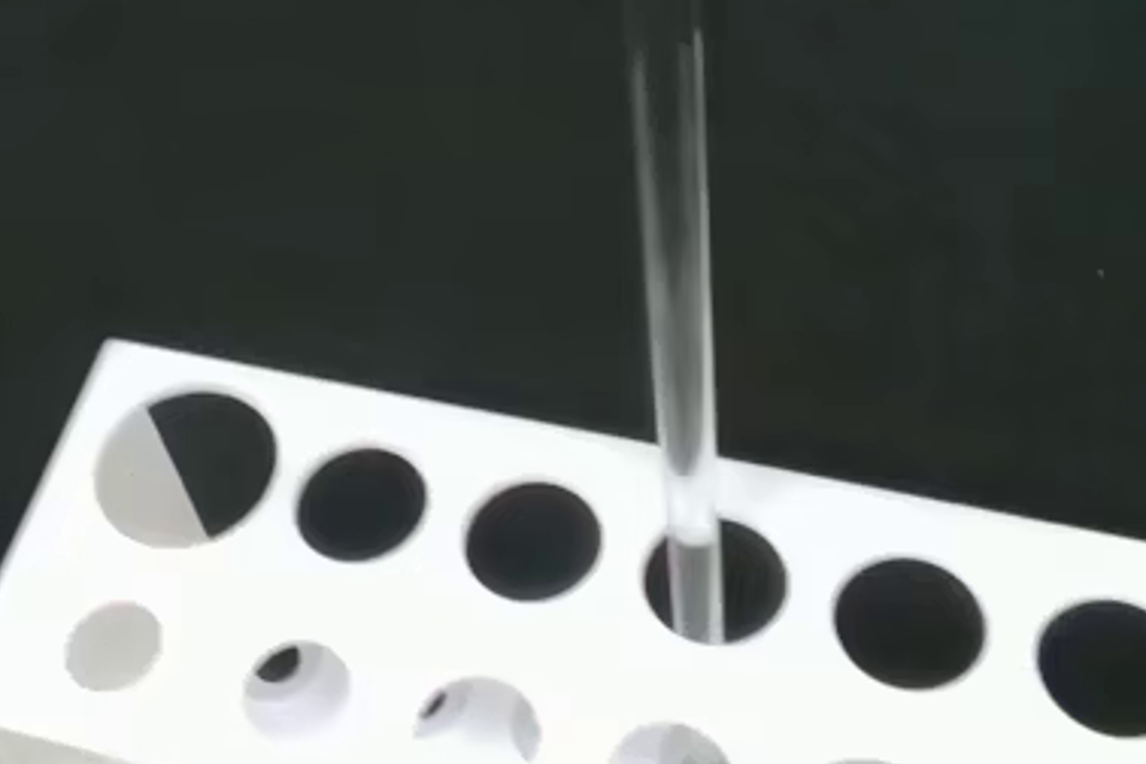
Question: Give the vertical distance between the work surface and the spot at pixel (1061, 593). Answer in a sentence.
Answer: It's 9.1 cm up.

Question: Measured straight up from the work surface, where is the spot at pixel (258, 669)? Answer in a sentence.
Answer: It's 8.3 cm up.

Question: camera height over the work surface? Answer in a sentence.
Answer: The camera is at 35.1 cm.

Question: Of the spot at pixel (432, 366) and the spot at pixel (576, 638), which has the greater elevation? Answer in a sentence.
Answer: It's the spot at pixel (576, 638).

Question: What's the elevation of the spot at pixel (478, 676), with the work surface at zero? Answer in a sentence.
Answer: It's 8.9 cm up.

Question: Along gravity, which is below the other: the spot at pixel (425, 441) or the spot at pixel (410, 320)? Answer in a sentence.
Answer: It's the spot at pixel (410, 320).

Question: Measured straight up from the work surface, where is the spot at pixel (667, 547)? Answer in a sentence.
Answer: Its height is 8.2 cm.

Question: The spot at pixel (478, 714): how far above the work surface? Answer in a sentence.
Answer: Its height is 8.1 cm.

